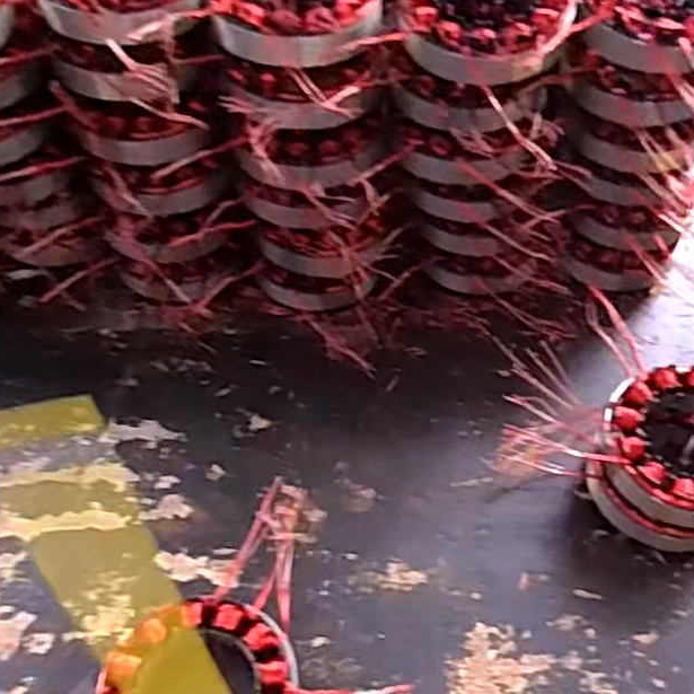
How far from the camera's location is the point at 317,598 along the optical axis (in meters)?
0.41

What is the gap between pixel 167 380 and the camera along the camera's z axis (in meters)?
0.50

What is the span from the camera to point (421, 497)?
1.475 feet

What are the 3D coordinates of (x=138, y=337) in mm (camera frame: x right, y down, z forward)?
(-133, -3, 522)

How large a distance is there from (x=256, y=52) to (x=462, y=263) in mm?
184

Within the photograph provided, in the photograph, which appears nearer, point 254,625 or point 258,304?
point 254,625

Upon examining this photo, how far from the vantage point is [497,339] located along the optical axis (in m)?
0.52

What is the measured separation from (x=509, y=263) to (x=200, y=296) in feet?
0.64

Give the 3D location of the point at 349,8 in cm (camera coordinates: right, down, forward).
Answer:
(0.3, -16.6, 40.9)

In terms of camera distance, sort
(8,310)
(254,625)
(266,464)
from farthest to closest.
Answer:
(8,310), (266,464), (254,625)

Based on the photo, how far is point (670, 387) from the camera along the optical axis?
416 millimetres

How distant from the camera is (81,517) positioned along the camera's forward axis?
44.2 centimetres

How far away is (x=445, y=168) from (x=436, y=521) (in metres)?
0.20

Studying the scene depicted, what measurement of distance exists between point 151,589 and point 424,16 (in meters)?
0.32

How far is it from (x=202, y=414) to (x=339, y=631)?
15.8cm

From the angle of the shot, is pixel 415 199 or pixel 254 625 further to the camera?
pixel 415 199

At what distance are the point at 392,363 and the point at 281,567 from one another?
0.524 feet

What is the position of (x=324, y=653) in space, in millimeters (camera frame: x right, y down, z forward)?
(-11, 158, 394)

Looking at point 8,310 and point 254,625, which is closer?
point 254,625

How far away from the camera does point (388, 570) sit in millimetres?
420

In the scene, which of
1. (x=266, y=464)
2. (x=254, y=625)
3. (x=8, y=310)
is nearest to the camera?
(x=254, y=625)

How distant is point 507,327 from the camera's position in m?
0.52

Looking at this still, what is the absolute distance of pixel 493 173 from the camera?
0.45 metres
